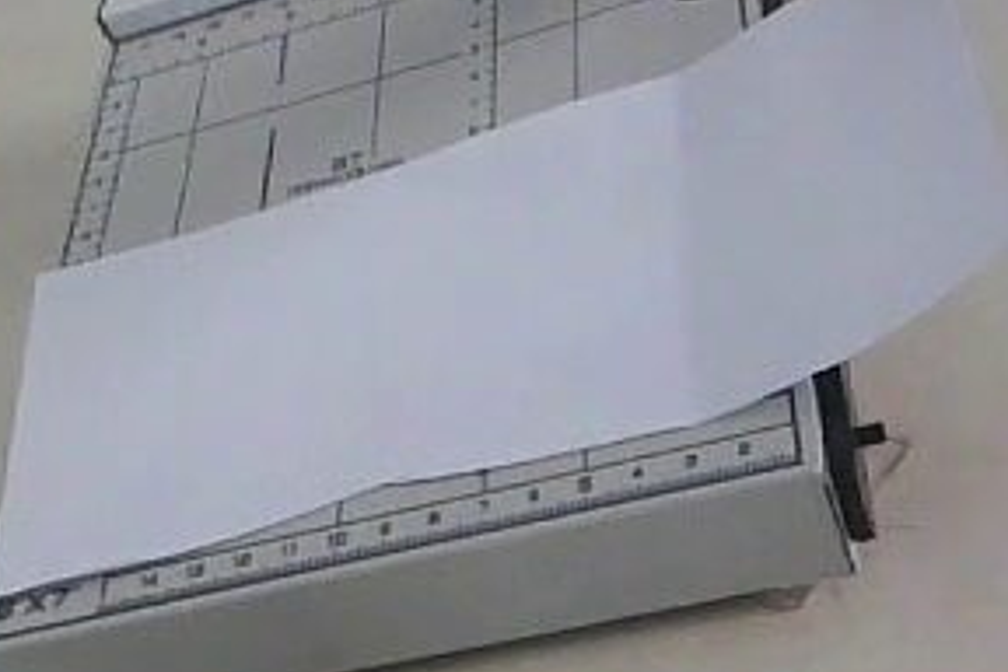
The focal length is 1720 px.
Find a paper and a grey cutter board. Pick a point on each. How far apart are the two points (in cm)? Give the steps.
Paper: pixel (642, 260), depth ~ 35.0 cm
Grey cutter board: pixel (253, 103), depth ~ 43.3 cm
Difference in the image plane ~ 10.6 cm
Depth difference = 43.3 - 35.0 = 8.3 cm
Distance = sqrt(difference in the image plane**2 + depth difference**2) = sqrt(10.6**2 + 8.3**2) = 13.5 cm
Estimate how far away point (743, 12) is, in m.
0.389
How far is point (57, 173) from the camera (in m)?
0.512
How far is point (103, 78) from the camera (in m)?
0.463
